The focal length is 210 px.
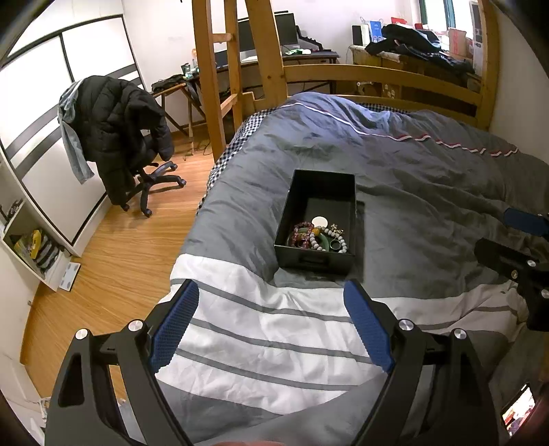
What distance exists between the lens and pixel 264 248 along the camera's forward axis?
1.134ft

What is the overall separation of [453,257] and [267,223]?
1.208 feet

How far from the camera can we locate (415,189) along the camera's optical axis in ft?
1.266

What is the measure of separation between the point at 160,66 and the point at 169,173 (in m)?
1.332

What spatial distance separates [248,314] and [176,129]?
2534 mm

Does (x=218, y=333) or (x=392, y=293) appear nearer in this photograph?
(x=218, y=333)

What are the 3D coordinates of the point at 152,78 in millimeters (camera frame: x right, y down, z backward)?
(-1375, -1716, -1675)

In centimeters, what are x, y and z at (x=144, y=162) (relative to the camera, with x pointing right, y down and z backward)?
(-84.7, -43.5, -116.2)

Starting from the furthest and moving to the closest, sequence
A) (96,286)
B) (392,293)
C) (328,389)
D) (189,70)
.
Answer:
(189,70), (96,286), (392,293), (328,389)

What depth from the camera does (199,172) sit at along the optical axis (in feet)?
5.221

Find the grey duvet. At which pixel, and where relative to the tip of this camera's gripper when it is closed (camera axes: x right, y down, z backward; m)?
[429, 192], offset (0.345, -0.113, -0.238)

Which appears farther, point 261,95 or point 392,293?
point 261,95

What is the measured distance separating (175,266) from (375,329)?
31.3 cm

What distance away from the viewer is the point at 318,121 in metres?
0.520

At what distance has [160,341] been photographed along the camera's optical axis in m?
0.067

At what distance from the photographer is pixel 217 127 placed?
2.002 ft

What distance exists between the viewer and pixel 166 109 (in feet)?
6.212

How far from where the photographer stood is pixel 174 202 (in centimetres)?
140.0

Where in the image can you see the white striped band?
(275, 329)
